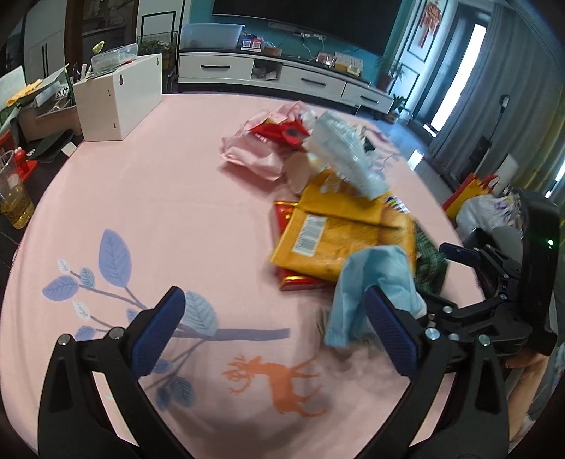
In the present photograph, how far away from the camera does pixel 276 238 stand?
21.6 cm

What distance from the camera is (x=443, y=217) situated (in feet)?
1.10

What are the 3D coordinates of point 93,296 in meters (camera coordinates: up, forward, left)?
(-0.062, 0.137, 0.163)

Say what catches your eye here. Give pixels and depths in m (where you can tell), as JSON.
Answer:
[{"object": "TV cabinet", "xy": [283, 78], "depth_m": 1.505}, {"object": "clear plastic wrapper", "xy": [346, 155]}, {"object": "light blue face mask", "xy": [358, 279], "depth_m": 0.123}, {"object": "pink bag", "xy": [254, 152], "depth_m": 0.241}, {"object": "yellow padded envelope", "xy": [339, 233], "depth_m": 0.176}, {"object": "red packet", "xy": [293, 282], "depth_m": 0.175}]

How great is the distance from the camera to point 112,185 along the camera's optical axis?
216 millimetres

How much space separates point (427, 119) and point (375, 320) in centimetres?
323.3

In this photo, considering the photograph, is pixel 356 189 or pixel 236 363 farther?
pixel 356 189

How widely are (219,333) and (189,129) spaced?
1.036 feet

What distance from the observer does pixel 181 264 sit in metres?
0.18

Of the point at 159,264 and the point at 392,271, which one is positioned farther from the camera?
the point at 159,264

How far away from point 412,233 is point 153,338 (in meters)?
0.19

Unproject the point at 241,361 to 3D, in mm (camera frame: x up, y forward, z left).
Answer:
(-103, 143, 25)

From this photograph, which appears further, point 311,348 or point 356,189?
point 356,189

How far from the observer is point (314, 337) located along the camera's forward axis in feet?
0.54

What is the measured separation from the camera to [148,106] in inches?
12.84

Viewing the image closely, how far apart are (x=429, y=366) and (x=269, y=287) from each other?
0.497 ft

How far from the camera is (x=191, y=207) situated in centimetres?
22.2

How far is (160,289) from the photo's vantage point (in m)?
0.16
